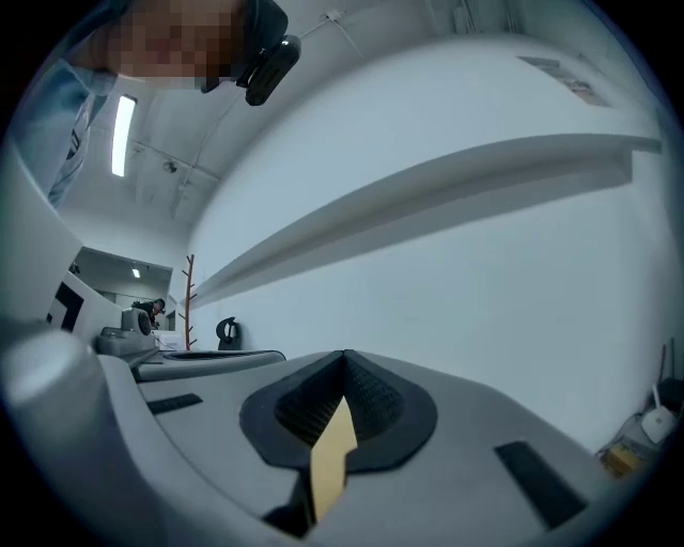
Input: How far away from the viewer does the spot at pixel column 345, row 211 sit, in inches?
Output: 24.0 in
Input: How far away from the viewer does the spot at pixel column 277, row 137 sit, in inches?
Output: 41.4 in
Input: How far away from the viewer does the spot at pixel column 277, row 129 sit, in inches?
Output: 44.1 in
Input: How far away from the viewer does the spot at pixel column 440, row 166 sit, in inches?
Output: 16.1 in
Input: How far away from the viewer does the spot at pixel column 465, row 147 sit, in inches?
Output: 13.3 in
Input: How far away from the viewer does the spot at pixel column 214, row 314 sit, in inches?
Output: 52.0 in
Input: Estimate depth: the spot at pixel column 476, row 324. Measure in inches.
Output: 15.4 in
